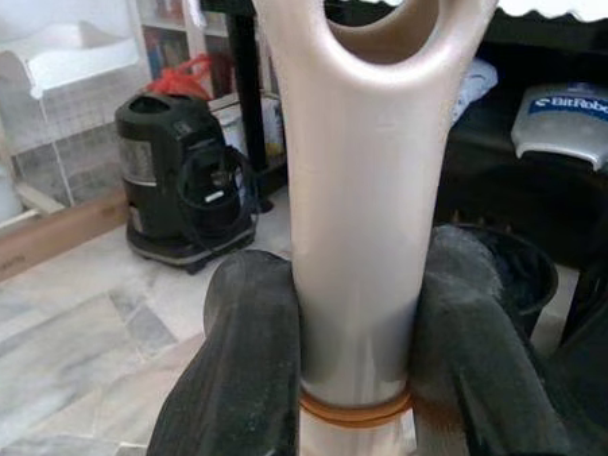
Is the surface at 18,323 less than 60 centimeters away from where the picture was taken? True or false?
false
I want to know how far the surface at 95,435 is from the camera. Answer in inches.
about 40.2 inches
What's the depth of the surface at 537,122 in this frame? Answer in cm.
about 93.5 centimeters
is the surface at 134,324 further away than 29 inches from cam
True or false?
true
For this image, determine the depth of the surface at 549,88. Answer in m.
about 0.999 meters
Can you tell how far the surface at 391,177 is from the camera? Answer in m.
about 0.070 meters
